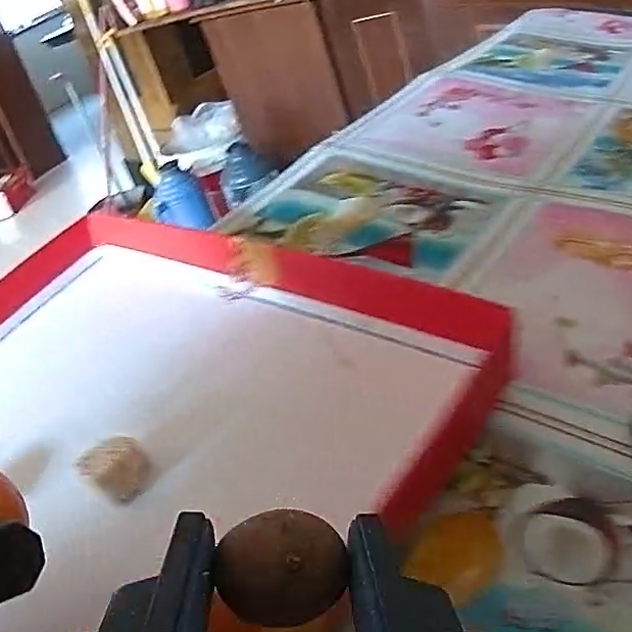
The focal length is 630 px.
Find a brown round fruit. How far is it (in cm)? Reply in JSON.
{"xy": [284, 564], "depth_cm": 10.6}
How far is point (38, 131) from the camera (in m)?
3.283
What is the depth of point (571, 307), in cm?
23.6
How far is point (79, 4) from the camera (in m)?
1.779
